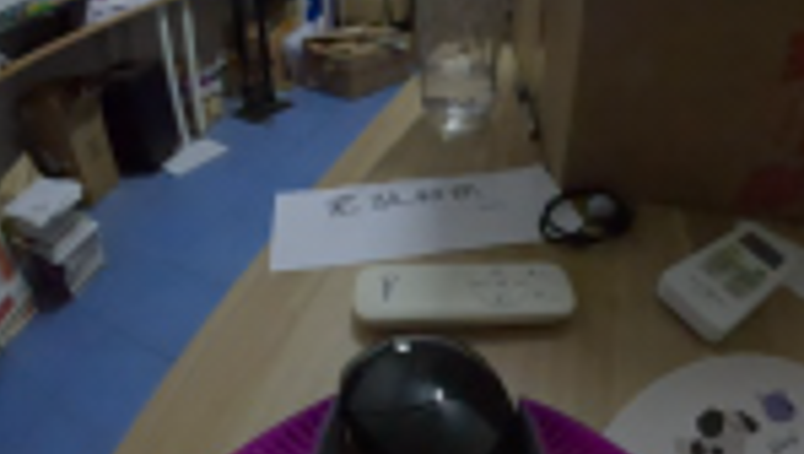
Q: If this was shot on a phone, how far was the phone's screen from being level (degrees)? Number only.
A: 54
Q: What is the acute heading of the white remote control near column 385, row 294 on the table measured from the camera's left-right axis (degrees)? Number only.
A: 1
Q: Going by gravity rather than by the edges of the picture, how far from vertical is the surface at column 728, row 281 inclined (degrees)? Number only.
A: 88
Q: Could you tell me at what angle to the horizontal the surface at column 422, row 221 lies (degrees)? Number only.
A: 0
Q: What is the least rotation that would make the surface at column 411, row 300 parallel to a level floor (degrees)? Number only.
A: 1
